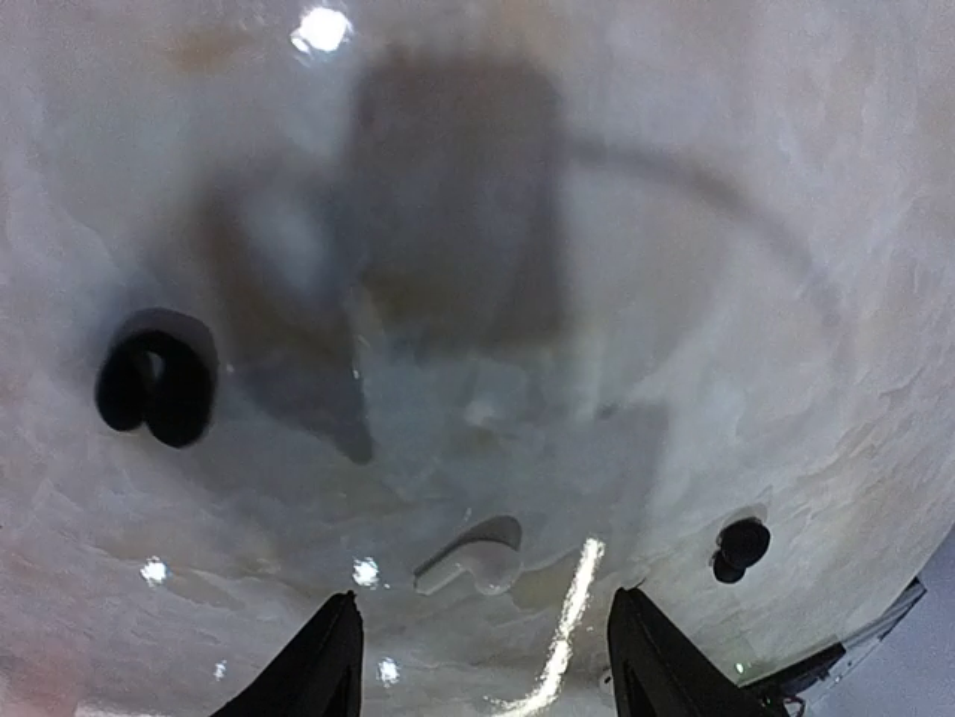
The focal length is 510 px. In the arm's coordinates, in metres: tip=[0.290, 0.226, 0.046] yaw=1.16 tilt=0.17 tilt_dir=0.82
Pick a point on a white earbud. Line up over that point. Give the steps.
White earbud: at (475, 563)
Where the gripper would land: (460, 497)
Offset right in the image: about 0.003 m
Offset up in the image: about -0.029 m
Image right, in the arm's axes = (cos(yaw), sin(yaw)) = (cos(1.16), sin(1.16)) = (0.399, 0.917)
Image up, in the arm's axes = (-sin(yaw), cos(yaw)) = (-0.917, 0.399)
Move = offset right * image right + offset up * image up = 0.003 * (0.399, 0.917) + (-0.029) * (-0.917, 0.399) = (0.028, -0.009) m
Goal = tip + move = (0.290, 0.226) + (0.028, -0.009) = (0.318, 0.217) m
Distance to move = sqrt(0.028^2 + (-0.009)^2) = 0.029 m
Already lined up (within 0.02 m)? 0.029 >= 0.02, so no
